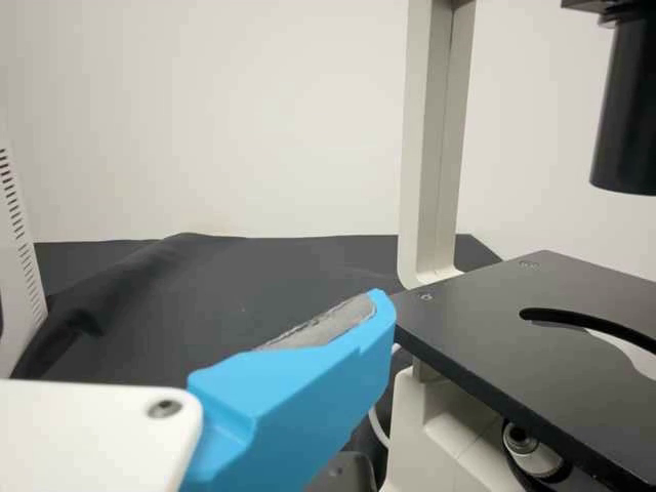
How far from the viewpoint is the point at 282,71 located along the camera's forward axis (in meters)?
0.934

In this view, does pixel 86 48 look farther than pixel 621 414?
Yes

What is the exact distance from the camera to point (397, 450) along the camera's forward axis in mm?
334

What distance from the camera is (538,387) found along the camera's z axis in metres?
0.198

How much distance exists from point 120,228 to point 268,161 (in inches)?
15.73

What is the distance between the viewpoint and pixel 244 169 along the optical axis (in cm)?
100.9

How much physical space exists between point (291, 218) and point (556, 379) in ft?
2.851

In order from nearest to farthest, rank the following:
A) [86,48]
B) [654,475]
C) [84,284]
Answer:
[654,475] → [84,284] → [86,48]

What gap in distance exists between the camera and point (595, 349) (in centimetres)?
22.7

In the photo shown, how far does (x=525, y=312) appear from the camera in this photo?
27.0 centimetres

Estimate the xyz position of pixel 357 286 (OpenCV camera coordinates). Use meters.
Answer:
(0.049, 0.072, 0.771)

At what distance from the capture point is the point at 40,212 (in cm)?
106.9

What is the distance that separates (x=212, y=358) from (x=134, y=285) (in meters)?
0.254

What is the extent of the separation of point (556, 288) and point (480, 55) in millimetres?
702

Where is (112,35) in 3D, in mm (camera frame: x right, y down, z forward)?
(-447, -433, 933)

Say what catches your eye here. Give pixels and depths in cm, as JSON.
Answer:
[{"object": "pale wall", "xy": [206, 101], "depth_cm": 96.6}, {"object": "black cylindrical condenser", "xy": [626, 101], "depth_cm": 19.4}, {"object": "white slotted casing", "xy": [11, 255], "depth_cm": 52.7}, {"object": "white upright pillar", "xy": [431, 142], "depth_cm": 31.1}]

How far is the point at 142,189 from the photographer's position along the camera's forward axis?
3.416 feet

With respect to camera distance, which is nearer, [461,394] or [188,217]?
[461,394]
